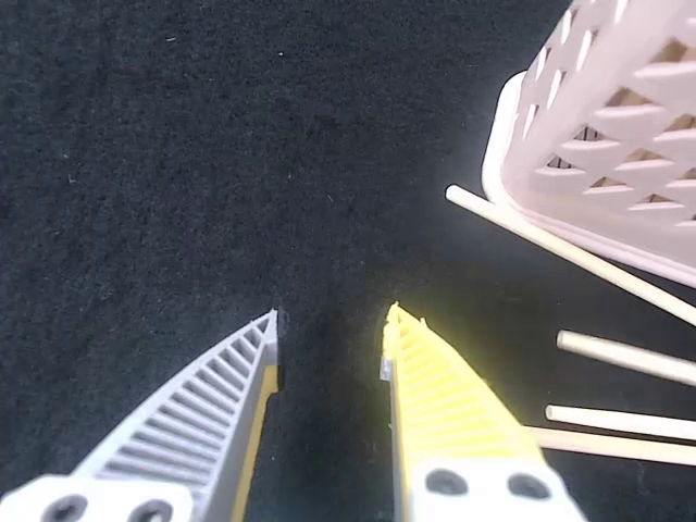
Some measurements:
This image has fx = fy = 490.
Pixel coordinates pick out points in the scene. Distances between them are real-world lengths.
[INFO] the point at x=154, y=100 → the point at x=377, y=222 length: 9.2cm
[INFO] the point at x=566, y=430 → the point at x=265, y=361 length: 10.4cm
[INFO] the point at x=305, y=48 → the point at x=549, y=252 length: 12.4cm
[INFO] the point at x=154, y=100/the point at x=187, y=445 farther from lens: the point at x=154, y=100
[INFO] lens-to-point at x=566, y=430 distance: 15.8cm
